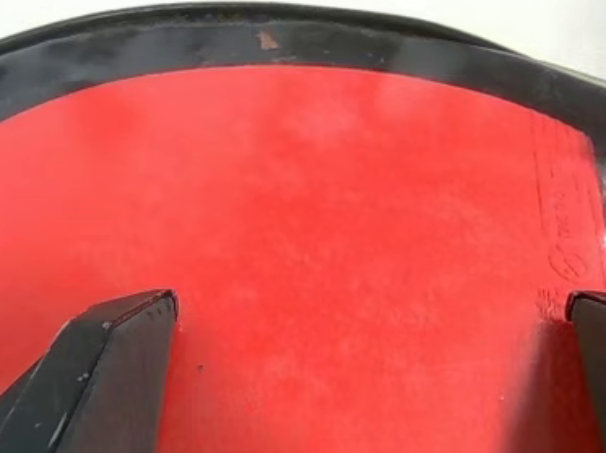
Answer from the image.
The point at column 384, row 273 sits 4.6 in from the camera.
The actual distance between the point at column 413, row 328 and the point at column 129, row 18 is close to 4.2 in.
Looking at the point at column 140, row 91 and the point at column 413, row 328, the one further back is the point at column 140, row 91.
